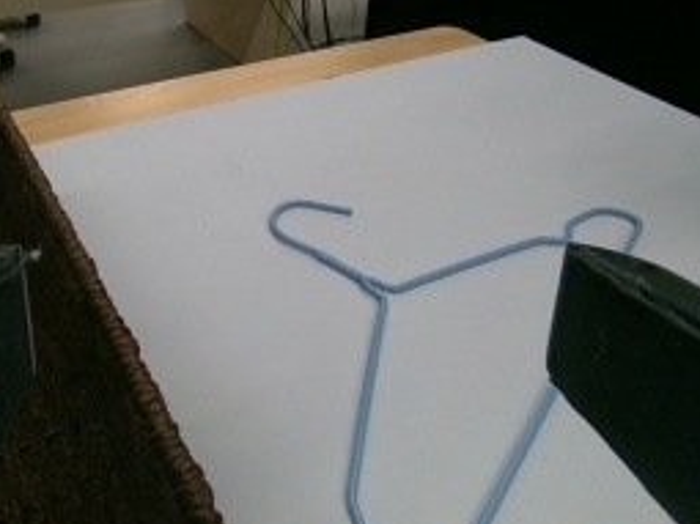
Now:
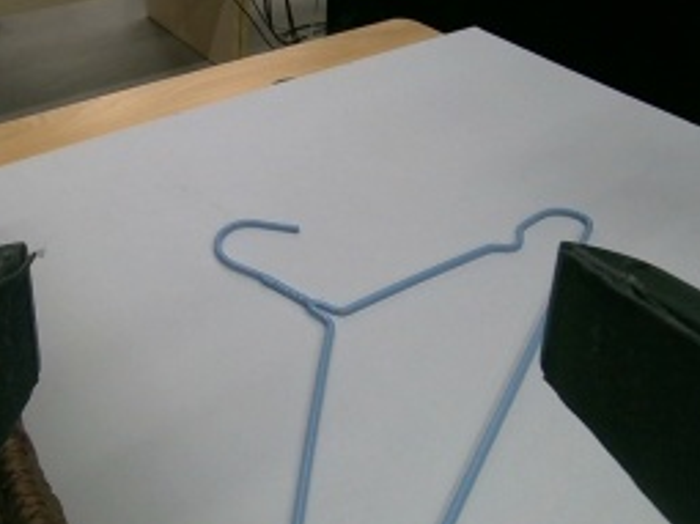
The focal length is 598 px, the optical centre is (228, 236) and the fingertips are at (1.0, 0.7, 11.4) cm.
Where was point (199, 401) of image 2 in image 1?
[257, 363]
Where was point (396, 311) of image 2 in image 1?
[448, 293]
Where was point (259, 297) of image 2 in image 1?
[314, 271]
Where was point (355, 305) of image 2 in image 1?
[409, 284]
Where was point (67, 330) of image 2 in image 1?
[135, 291]
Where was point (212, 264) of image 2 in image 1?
[268, 239]
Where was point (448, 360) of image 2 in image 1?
[499, 342]
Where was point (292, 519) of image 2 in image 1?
[348, 477]
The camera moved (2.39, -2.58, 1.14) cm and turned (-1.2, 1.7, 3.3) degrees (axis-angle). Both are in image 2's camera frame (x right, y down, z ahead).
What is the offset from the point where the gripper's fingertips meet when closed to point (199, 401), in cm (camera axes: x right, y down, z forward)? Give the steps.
Match in image 1: (257, 363)
Lens distortion: small
Corrected for the turn = (257, 363) rotated by (1.2, -1.7, -3.3) degrees = (246, 348)
Parallax in y = 348 - 401 = -53 px
Pixels from centre = 348 - 236 = 112 px
Depth = (focal length * move down - pixels from centre * move ahead) / parallax = (598 * (-2.58) - 112 * 1.14) / (-53) = (-1542.84 - 127.68) / (-53) = -1670.52 / (-53) = 31.5 cm
Right of the camera = (x - centre x) * depth / focal length = (199 - 228) * 31.5 / 598 = -1.5 cm
Down from the camera = (y - centre y) * depth / focal length = (401 - 236) * 31.5 / 598 = 8.7 cm
Offset = (right, down, depth) - fingertips = (-1.5, 8.7, 31.5) - (1.0, 0.7, 11.4) = (-2.5, 8.0, 20.1) cm
Between the fingers? no
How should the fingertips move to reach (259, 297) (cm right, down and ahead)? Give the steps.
Match in image 1: (314, 271)
Lens distortion: small
Corrected for the turn = (314, 271) rotated by (1.2, -1.7, -3.3) degrees = (297, 254)
Parallax in y = 254 - 297 = -43 px
Pixels from centre = 254 - 236 = 18 px
Depth = (focal length * move down - pixels from centre * move ahead) / parallax = (598 * (-2.58) - 18 * 1.14) / (-43) = (-1542.84 - 20.52) / (-43) = -1563.36 / (-43) = 36.4 cm
Right of the camera = (x - centre x) * depth / focal length = (259 - 228) * 36.4 / 598 = 1.9 cm
Down from the camera = (y - centre y) * depth / focal length = (297 - 236) * 36.4 / 598 = 3.7 cm
Offset = (right, down, depth) - fingertips = (1.9, 3.7, 36.4) - (1.0, 0.7, 11.4) = (0.9, 3.0, 25.0) cm
Between the fingers? no
